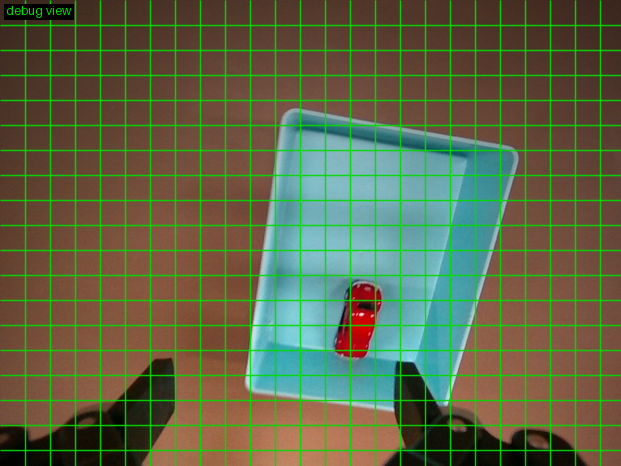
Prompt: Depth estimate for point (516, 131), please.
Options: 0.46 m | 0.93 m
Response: 0.46 m

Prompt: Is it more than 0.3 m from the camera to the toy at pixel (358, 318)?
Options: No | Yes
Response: Yes

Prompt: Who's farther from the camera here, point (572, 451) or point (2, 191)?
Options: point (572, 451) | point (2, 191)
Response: point (2, 191)

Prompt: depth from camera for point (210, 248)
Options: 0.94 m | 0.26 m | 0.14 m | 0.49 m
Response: 0.49 m

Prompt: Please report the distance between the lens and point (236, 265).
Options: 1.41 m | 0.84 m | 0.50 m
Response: 0.50 m

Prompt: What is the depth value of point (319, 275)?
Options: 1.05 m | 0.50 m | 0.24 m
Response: 0.50 m

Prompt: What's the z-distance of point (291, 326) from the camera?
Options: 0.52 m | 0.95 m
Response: 0.52 m

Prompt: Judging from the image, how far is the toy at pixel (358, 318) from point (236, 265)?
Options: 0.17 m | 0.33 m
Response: 0.17 m

